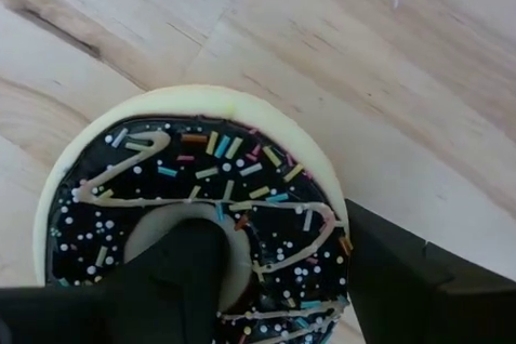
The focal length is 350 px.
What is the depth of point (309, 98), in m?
0.102
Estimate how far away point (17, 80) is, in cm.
10.0
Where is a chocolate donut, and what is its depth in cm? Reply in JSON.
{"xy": [166, 160], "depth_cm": 7.5}
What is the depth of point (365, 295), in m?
0.083
